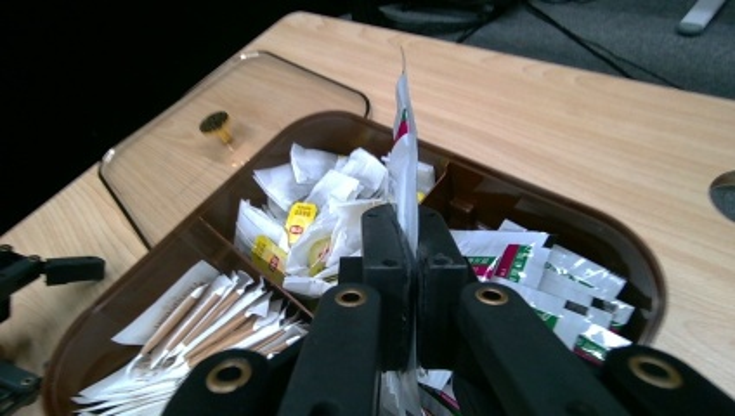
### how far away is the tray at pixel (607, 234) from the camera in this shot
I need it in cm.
18.7

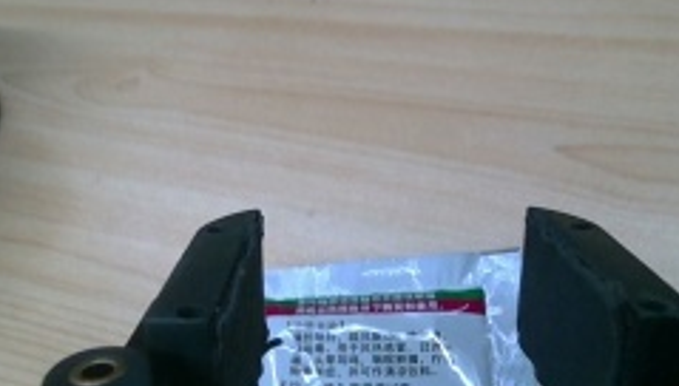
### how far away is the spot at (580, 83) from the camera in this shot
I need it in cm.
19.3

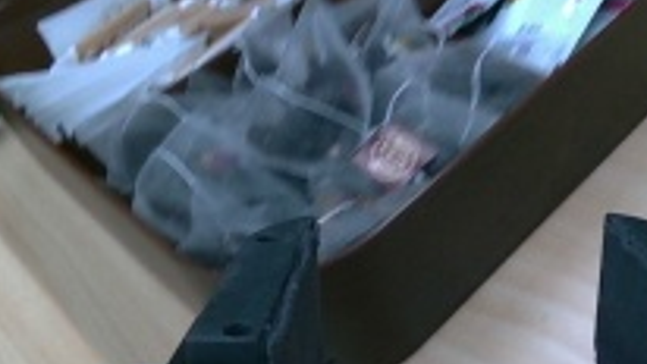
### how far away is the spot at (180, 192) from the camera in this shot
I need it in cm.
21.5

